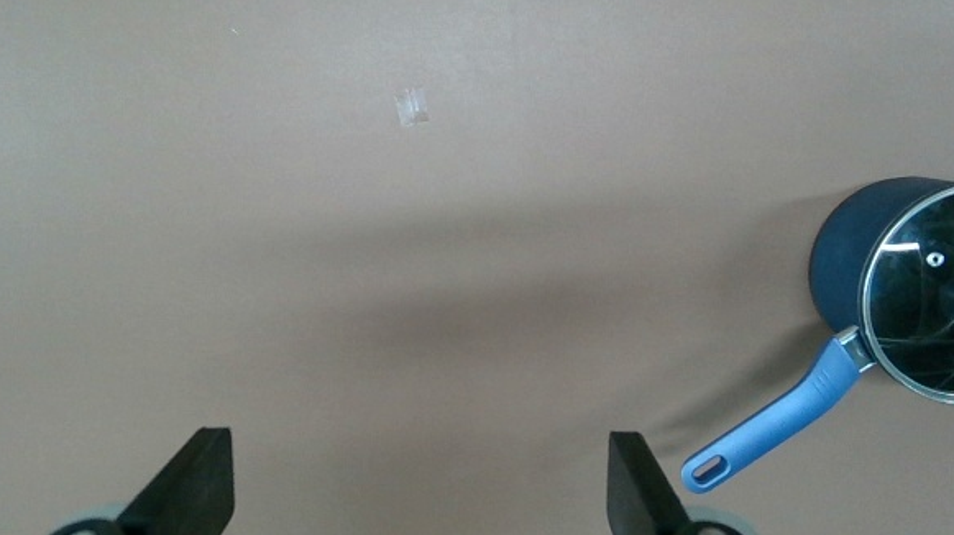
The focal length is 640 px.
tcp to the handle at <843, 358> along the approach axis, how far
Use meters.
0.311 m along the approach axis.
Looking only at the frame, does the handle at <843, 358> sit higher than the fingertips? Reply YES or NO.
YES.
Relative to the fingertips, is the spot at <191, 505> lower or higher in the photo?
The spot at <191, 505> is lower in the photo.
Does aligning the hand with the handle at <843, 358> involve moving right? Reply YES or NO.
YES
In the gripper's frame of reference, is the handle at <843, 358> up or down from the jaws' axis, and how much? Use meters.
Shift 0.084 m down.
